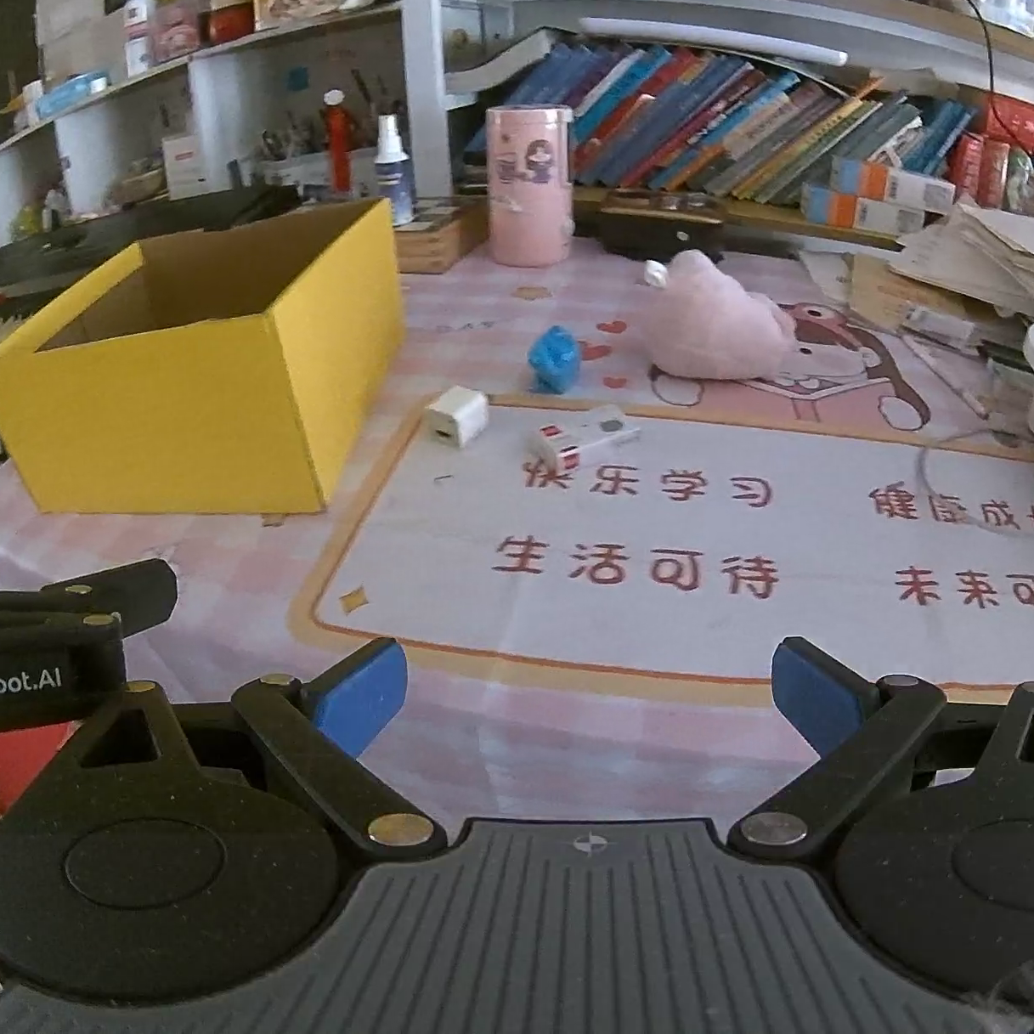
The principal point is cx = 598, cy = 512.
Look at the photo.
What would the coordinates of the white charger be in the camera's reference frame (x right, y up, z backward), in cm?
(-7.1, 4.3, -35.1)
